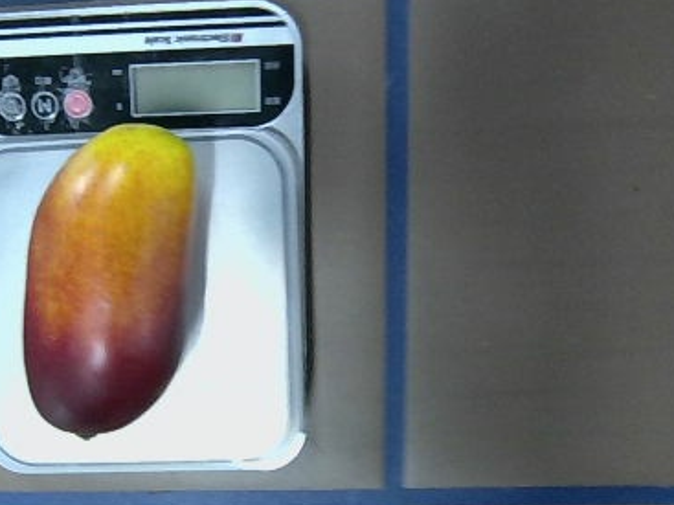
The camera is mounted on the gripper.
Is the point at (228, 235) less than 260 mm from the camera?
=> No.
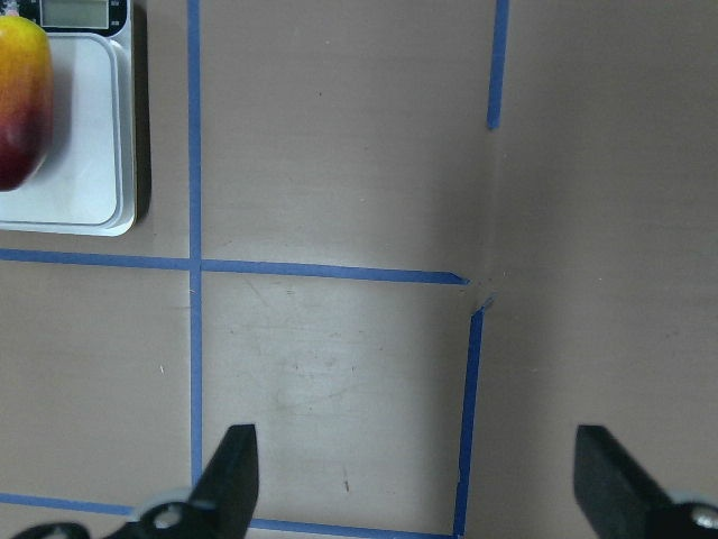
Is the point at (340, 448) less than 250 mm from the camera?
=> No.
